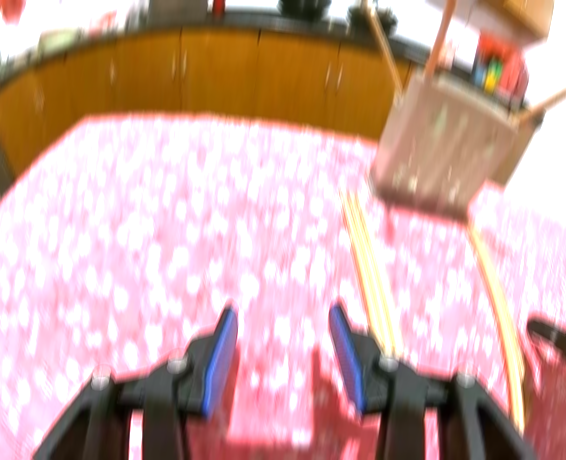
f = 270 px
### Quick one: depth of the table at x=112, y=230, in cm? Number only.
19.5

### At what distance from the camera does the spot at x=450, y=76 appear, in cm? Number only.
106.8

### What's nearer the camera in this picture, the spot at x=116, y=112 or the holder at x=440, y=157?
holder at x=440, y=157

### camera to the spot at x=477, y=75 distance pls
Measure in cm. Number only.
131.7

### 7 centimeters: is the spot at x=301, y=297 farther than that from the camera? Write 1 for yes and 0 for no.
1

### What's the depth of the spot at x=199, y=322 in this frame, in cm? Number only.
15.6

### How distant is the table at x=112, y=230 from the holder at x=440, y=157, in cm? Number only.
31.1

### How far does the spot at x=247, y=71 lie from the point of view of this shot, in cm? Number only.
112.9

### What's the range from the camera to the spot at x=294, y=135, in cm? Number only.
34.9

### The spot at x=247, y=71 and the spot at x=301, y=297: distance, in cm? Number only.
126.7

